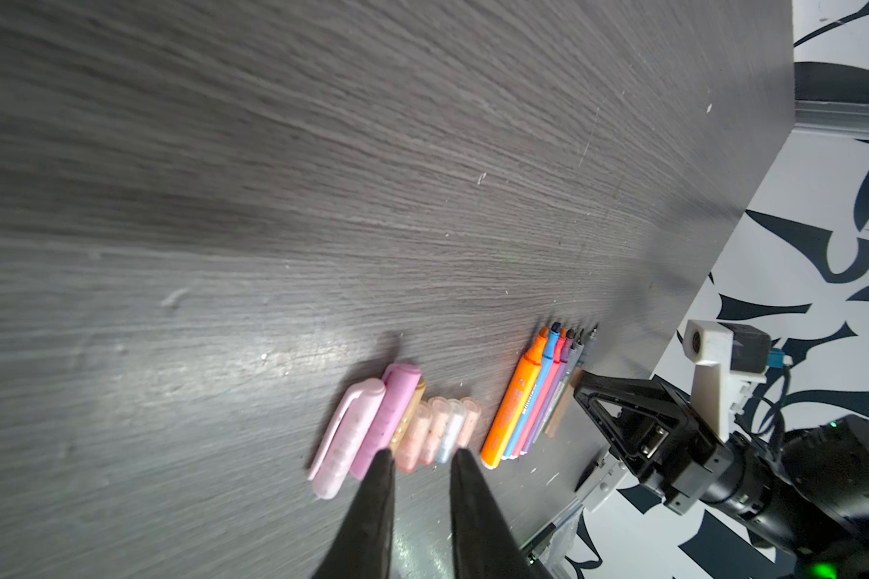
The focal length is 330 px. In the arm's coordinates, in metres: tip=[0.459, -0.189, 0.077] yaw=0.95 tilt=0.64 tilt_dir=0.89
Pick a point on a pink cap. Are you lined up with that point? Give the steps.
Pink cap: pixel (406, 454)
Spot straight below the gripper: (328, 352)
Error right in the image ≈ 0.031 m
Error up in the image ≈ -0.076 m
Image right, in the arm's axes = (cos(yaw), sin(yaw)) = (cos(0.95), sin(0.95)) = (0.582, 0.813)
Image up, in the arm's axes = (-sin(yaw), cos(yaw)) = (-0.813, 0.582)
Move = error right * image right + error up * image up = 0.031 * (0.582, 0.813) + (-0.076) * (-0.813, 0.582) = (0.080, -0.019) m
Target = tip + move = (0.459, -0.189) + (0.080, -0.019) = (0.539, -0.208) m
Length of the move = sqrt(0.080^2 + (-0.019)^2) = 0.082 m
Lined up (within 0.02 m)? 0.082 >= 0.02, so no
